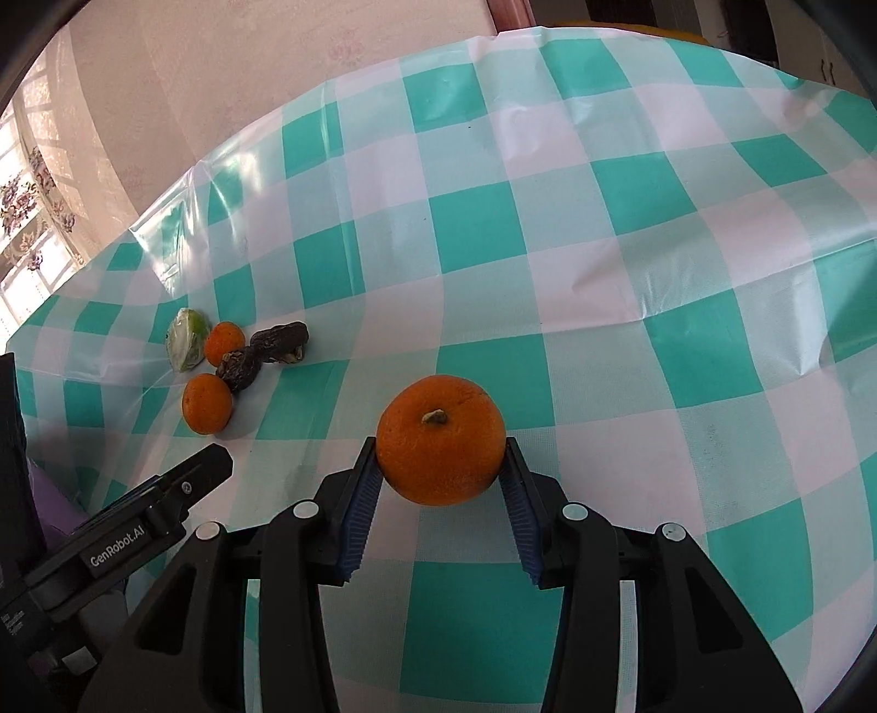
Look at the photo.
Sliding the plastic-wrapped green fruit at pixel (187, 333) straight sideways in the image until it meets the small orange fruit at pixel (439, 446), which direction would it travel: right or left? right
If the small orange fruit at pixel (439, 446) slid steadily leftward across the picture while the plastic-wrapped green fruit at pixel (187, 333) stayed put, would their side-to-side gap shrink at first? yes
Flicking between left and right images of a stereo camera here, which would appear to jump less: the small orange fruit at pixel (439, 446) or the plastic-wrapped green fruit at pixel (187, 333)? the plastic-wrapped green fruit
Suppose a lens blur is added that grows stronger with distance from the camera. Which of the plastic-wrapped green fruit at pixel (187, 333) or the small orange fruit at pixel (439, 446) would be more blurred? the plastic-wrapped green fruit
